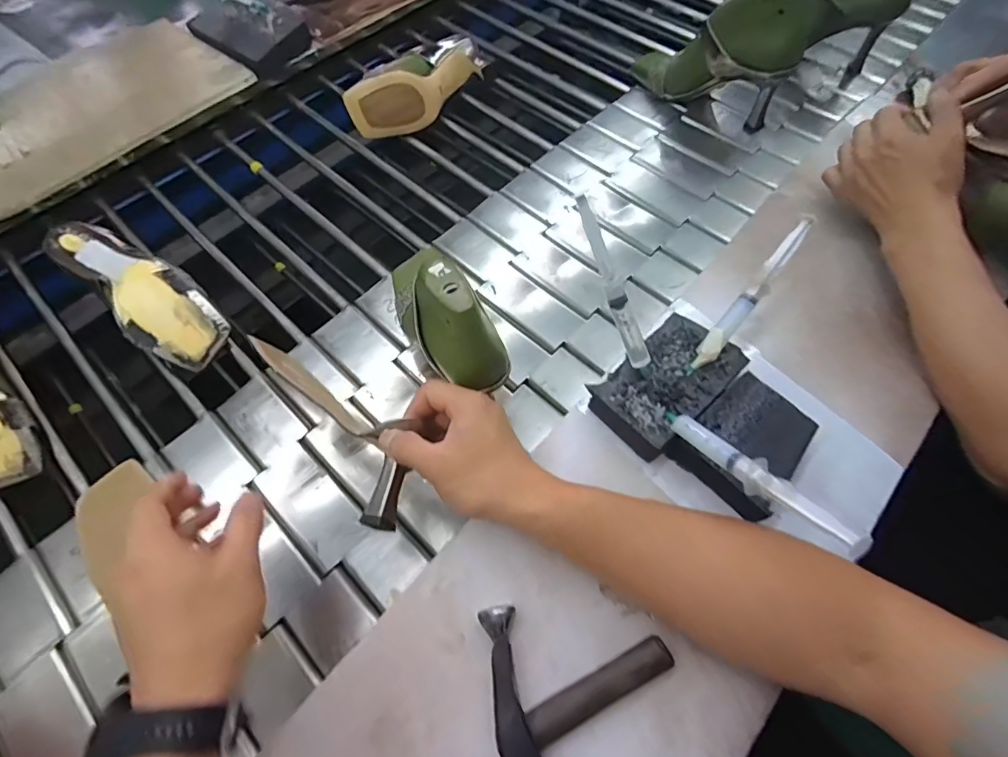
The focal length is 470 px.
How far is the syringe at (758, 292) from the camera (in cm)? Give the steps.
Edge pixels: (811, 215), (693, 371)
True span ≈ 17.2 cm
Span in the image = √((811 − 693)² + (371 − 215)²) = 196 px
Distance from the camera = focal length × true span ÷ span in the image = 470 × 17.2 ÷ 196 = 41.2 cm
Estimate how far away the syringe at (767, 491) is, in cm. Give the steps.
Edge pixels: (668, 414), (860, 554)
True span ≈ 16.7 cm
Span in the image = √((860 − 668)² + (554 − 414)²) = 238 px
Distance from the camera = focal length × true span ÷ span in the image = 470 × 16.7 ÷ 238 = 33.0 cm
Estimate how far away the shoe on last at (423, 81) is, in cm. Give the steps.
Edge pixels: (352, 123), (483, 58)
True span ≈ 21.6 cm
Span in the image = √((483 − 352)² + (123 − 58)²) = 146 px
Distance from the camera = focal length × true span ÷ span in the image = 470 × 21.6 ÷ 146 = 69.5 cm
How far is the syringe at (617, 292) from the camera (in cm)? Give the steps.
Edge pixels: (580, 194), (642, 368)
True span ≈ 15.0 cm
Span in the image = √((642 − 580)² + (368 − 194)²) = 185 px
Distance from the camera = focal length × true span ÷ span in the image = 470 × 15.0 ÷ 185 = 38.1 cm
